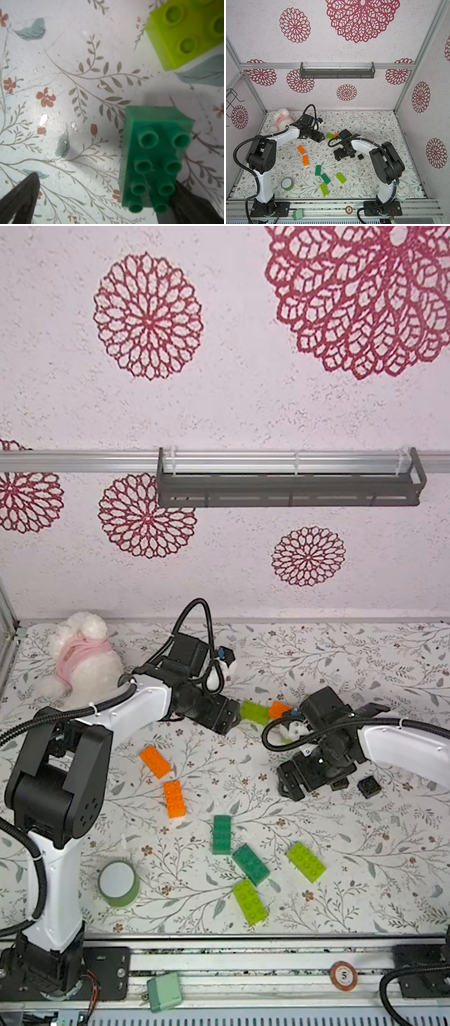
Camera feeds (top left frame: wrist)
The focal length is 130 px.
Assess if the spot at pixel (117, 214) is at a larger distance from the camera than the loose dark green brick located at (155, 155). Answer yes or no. Yes
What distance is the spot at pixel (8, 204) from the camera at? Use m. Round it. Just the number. 0.06
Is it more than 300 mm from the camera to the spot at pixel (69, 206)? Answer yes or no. No
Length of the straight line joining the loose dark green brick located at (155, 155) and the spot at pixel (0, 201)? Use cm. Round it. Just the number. 9
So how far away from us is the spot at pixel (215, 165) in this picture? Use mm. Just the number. 104
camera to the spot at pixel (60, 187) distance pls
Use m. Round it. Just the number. 0.12
